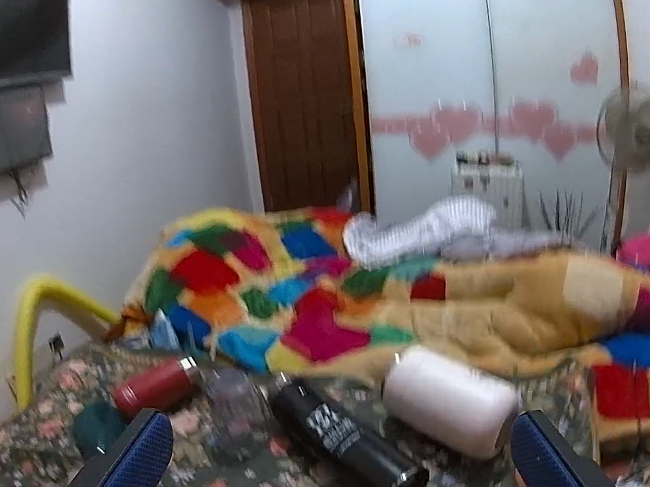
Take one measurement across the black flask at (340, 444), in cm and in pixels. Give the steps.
Real size: about 5.0 cm
Opposite edges: (328, 460), (360, 420)
Size in pixels = sqrt((360 - 328)^2 + (460 - 420)^2) = 51 px
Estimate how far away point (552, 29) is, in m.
1.565
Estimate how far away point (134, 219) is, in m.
1.798
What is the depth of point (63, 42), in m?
1.063
